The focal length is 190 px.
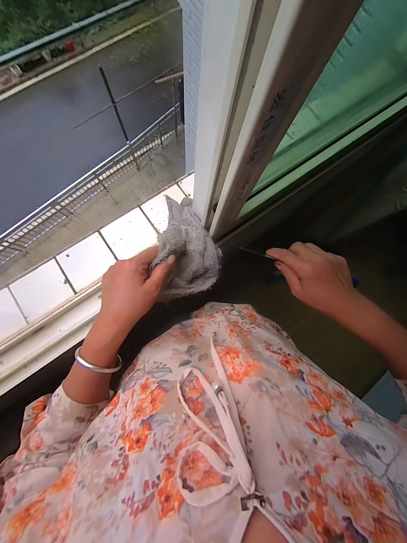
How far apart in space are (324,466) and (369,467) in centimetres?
4.1

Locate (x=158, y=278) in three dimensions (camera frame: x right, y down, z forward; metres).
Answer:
(-0.063, 0.009, 0.264)

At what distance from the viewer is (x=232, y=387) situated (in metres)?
0.195

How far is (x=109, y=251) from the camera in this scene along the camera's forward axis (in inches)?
15.77

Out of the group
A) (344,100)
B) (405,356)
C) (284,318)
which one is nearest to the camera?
(405,356)

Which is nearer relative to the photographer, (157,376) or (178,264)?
(157,376)

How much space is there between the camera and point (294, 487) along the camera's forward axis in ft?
0.411

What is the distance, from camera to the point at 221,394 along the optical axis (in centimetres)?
18.1

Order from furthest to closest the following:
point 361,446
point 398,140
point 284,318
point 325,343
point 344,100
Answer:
point 284,318
point 325,343
point 398,140
point 344,100
point 361,446

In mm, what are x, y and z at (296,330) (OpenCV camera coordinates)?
(608, 382, 1226)

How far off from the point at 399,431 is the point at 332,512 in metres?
0.150

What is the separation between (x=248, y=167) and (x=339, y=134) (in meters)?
0.371

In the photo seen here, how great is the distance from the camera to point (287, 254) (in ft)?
0.977

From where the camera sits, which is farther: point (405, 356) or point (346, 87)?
point (346, 87)

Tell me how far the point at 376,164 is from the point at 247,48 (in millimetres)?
798

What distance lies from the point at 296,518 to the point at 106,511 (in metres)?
0.131

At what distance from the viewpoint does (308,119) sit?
0.473 metres

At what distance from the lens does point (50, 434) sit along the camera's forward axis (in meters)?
0.238

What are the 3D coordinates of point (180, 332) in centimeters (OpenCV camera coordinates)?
(-3.6, 9.5, 29.3)

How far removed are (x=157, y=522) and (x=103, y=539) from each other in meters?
0.037

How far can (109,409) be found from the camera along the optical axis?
204 mm

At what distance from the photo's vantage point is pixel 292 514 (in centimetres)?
11.6

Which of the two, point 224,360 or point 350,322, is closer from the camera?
point 224,360
